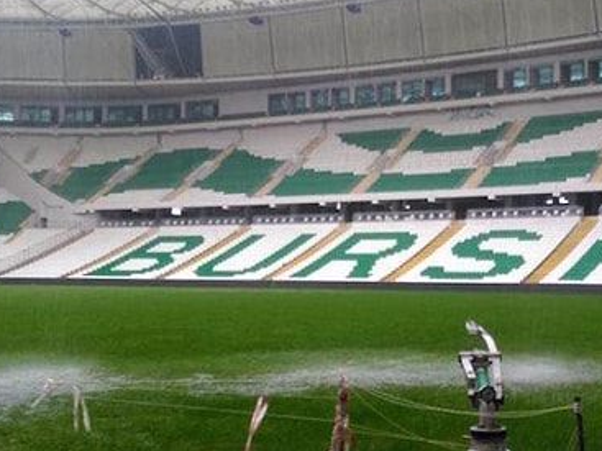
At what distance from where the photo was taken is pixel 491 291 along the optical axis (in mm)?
30987

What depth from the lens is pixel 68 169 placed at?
2134 inches

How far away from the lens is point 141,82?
53.6m

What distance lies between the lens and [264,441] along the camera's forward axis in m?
7.51

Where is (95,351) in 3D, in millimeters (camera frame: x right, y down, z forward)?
(-3596, 2236, 14761)

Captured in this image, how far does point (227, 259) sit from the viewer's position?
40.3 metres

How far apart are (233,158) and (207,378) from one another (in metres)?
40.8

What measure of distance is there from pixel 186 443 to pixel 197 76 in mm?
47190

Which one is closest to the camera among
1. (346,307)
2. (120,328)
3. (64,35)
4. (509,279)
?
(120,328)

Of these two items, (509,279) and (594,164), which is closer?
(509,279)

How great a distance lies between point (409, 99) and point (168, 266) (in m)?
17.7

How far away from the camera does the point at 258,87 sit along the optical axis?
53851 millimetres

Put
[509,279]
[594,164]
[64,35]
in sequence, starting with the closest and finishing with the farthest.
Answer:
[509,279]
[594,164]
[64,35]

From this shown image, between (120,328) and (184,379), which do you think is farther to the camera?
(120,328)

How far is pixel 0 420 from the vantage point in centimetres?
877

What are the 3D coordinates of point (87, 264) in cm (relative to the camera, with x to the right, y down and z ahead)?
(-1098, 207, 4355)

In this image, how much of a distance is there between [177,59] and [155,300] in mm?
28832

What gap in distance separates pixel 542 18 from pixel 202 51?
69.2 ft

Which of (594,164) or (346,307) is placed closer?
(346,307)

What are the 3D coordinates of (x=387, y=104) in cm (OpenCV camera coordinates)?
(525, -727, 4930)

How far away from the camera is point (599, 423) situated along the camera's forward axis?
310 inches

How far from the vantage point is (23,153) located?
55019 mm

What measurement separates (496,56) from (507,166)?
7.52 metres
